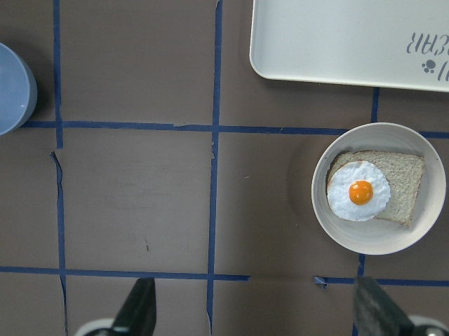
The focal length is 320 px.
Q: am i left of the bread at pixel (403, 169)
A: yes
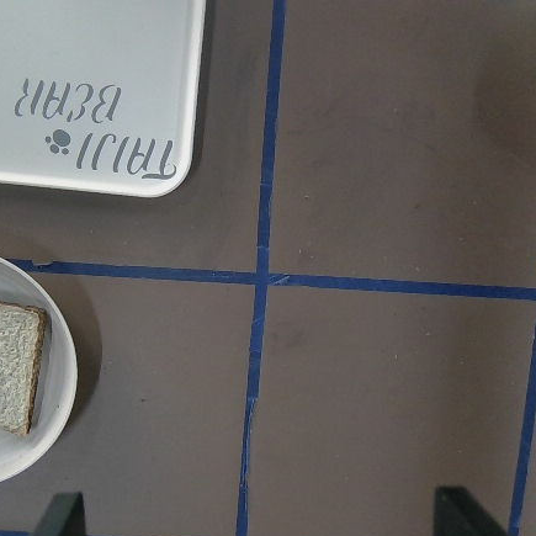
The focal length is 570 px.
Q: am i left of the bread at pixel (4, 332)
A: no
